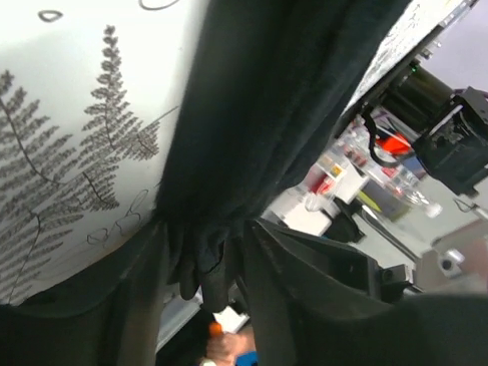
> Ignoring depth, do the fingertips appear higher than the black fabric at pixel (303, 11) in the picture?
no
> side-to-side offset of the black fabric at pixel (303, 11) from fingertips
right: 0.021 meters
